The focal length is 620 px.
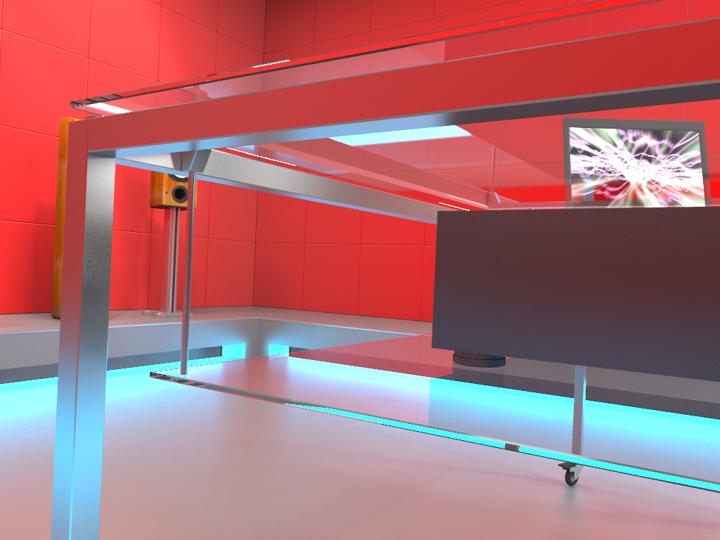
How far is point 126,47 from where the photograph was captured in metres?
3.90

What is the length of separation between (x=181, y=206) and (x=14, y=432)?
1.83m

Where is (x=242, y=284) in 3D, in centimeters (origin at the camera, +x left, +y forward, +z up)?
(91, 483, -11)

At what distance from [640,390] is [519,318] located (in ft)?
0.39

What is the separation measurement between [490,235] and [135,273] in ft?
12.3

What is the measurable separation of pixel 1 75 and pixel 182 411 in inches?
85.2

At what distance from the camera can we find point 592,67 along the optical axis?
0.26 meters

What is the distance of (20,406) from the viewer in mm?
2364

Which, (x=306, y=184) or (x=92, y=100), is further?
(x=306, y=184)

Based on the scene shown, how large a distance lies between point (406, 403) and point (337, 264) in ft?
13.3

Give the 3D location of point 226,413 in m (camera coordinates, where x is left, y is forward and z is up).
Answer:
(0.51, 2.40, -0.55)

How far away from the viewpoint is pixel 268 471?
1.74 metres

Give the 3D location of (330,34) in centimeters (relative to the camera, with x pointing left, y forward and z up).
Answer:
(22, 458, 173)

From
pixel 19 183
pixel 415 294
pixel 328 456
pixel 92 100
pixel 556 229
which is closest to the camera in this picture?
pixel 92 100

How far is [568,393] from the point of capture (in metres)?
0.51

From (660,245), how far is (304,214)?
166 inches

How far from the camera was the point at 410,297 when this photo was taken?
416 centimetres

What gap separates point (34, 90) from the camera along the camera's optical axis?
135 inches

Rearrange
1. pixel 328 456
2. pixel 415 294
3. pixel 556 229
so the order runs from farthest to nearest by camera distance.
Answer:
pixel 415 294
pixel 328 456
pixel 556 229

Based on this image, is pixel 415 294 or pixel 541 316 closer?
pixel 541 316

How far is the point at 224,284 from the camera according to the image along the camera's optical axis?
4.67 metres

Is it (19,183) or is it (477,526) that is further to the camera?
(19,183)

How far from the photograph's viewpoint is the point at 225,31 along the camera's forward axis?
4588mm
